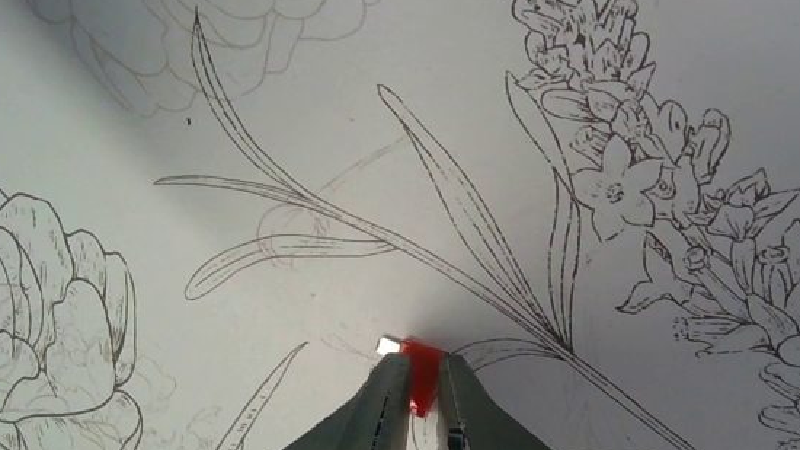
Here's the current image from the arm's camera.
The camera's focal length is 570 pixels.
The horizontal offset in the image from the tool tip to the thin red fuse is 0.004 m to the right.
